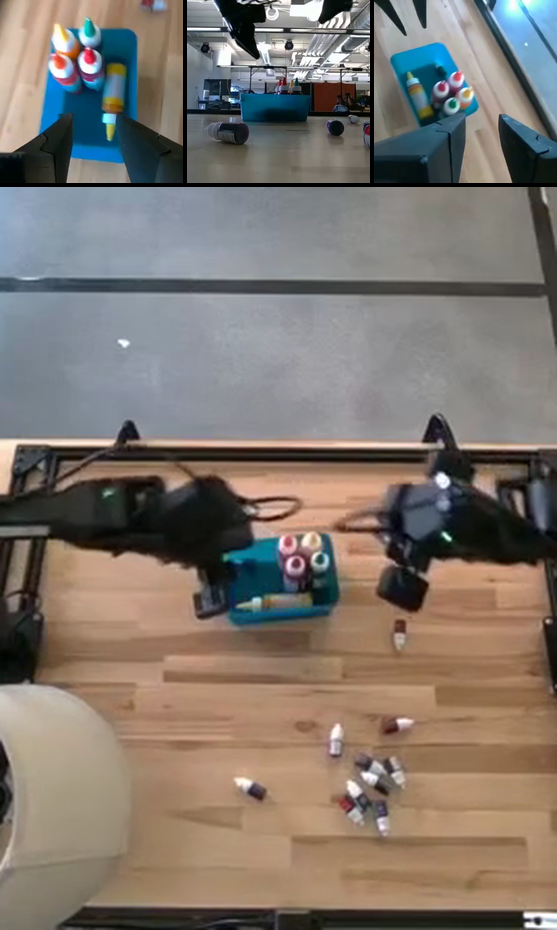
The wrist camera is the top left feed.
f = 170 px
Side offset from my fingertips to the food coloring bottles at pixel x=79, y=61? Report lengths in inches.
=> 0.6in to the left
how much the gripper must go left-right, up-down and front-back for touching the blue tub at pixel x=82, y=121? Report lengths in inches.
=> 0.5in to the left / 3.3in down / 5.7in forward
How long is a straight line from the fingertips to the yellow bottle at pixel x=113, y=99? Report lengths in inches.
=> approx. 5.4in
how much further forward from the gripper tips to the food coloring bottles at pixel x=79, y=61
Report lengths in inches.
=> approx. 4.5in
